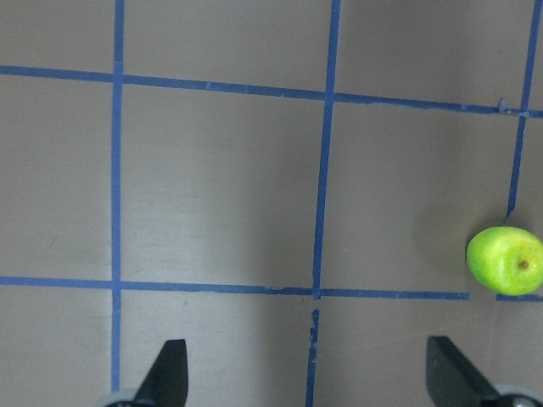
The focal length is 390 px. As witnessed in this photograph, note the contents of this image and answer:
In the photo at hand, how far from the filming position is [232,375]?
0.503 m

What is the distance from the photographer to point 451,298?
51.2cm

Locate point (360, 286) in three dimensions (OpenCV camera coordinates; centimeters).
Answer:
(11.0, 10.4, 50.2)

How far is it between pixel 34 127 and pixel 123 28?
15.3 cm

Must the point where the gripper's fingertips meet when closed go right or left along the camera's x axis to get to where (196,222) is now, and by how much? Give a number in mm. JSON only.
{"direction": "left", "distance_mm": 106}

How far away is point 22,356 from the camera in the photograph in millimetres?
482

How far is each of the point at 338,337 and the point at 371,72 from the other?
334 mm

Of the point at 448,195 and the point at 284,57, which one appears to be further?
the point at 448,195

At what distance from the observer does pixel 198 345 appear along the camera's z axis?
496 mm

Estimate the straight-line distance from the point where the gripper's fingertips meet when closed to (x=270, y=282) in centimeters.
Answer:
33.6

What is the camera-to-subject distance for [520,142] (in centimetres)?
49.4

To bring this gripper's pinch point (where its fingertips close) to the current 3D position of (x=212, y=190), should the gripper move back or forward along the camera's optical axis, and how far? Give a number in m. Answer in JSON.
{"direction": "forward", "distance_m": 0.315}

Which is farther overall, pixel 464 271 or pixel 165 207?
pixel 464 271

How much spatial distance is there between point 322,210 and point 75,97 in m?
0.318

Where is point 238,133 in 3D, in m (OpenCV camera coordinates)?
(-0.042, -0.085, 0.468)

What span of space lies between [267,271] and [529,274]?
0.996 feet

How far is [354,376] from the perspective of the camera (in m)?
0.516

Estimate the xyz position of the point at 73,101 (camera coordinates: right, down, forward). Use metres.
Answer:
(-0.229, -0.119, 0.450)

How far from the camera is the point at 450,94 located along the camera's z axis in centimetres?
48.0

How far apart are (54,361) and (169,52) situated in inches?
15.75

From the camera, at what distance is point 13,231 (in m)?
0.463

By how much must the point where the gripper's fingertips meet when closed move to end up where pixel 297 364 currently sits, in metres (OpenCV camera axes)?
(0.018, 0.148, 0.348)

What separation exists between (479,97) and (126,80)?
423 mm

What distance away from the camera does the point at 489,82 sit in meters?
0.481

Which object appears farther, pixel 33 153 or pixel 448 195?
pixel 448 195
